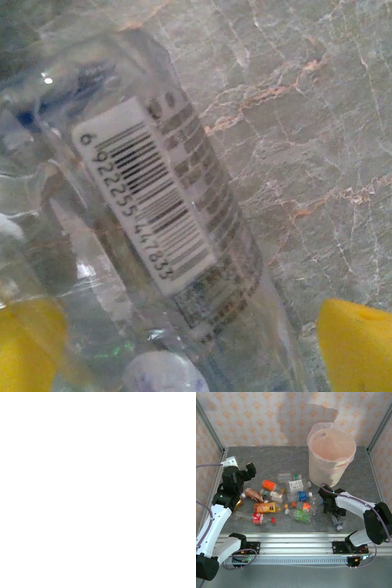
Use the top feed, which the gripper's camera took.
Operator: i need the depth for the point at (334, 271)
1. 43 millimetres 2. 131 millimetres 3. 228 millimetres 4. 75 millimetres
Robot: 2
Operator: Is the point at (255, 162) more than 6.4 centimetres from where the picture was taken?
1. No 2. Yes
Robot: 2
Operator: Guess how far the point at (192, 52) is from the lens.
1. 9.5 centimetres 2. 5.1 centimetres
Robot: 1
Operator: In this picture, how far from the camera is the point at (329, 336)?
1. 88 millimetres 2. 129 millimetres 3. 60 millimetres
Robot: 1
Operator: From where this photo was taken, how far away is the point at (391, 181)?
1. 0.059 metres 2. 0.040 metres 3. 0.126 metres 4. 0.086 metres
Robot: 3
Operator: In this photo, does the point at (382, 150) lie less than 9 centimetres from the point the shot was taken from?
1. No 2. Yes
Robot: 1
